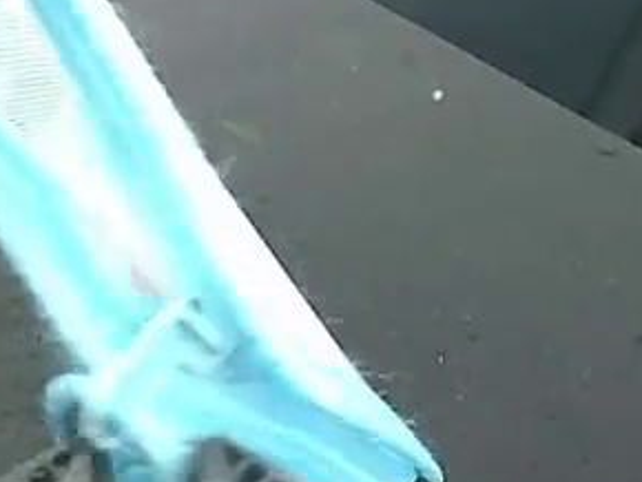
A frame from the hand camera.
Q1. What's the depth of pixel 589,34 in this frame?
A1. Around 68.6 cm.

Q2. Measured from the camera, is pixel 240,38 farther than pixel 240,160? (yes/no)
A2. Yes.

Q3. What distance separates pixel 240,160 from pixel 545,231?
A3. 11.9 cm

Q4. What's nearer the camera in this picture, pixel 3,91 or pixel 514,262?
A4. That would be pixel 3,91.

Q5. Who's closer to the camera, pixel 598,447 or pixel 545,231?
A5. Pixel 598,447, I think.

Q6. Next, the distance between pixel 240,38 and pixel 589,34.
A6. 32.0 cm or so.

